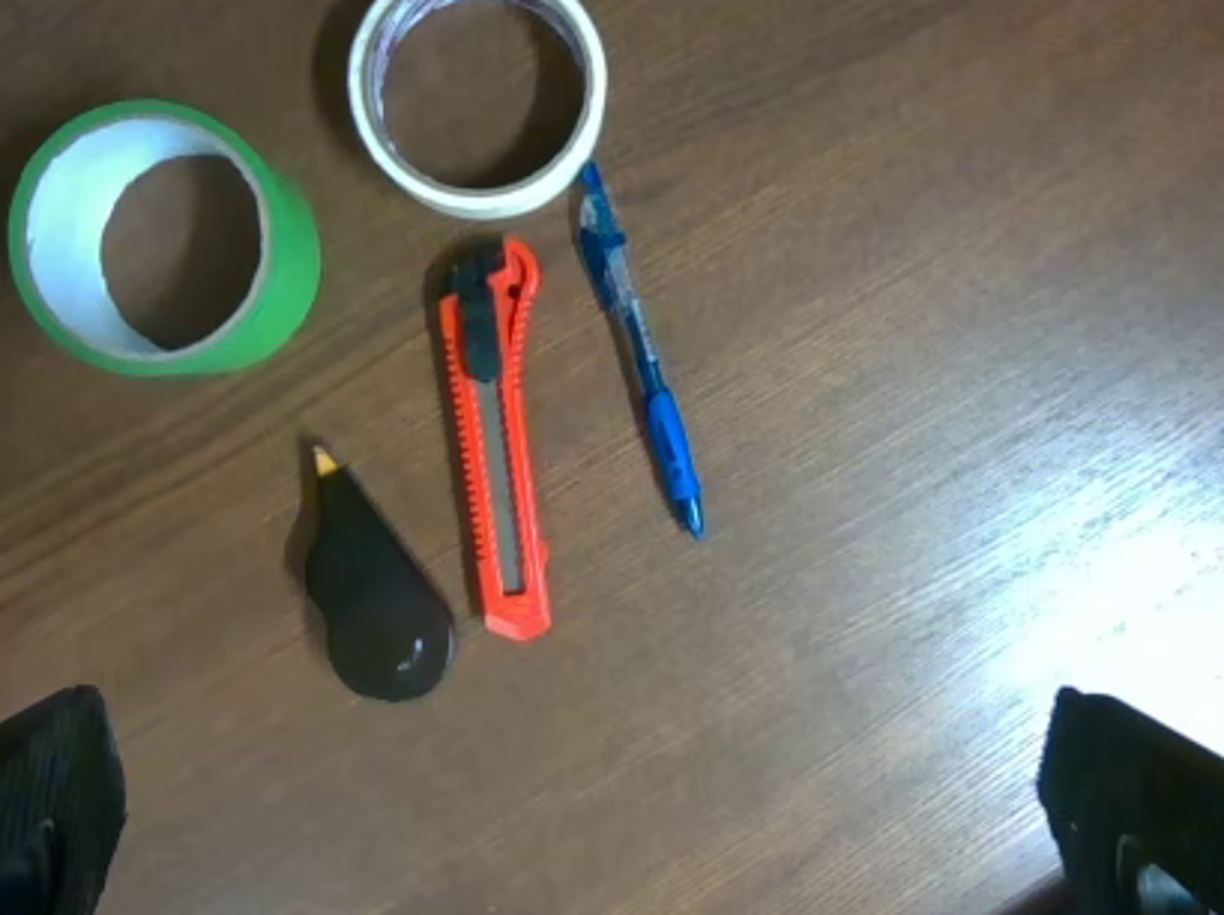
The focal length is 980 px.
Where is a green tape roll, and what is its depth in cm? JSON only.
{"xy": [115, 142], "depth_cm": 32.8}
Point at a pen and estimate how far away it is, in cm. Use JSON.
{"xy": [603, 237], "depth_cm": 36.0}
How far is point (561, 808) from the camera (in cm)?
37.1
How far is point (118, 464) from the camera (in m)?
0.364
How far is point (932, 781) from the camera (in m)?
0.375
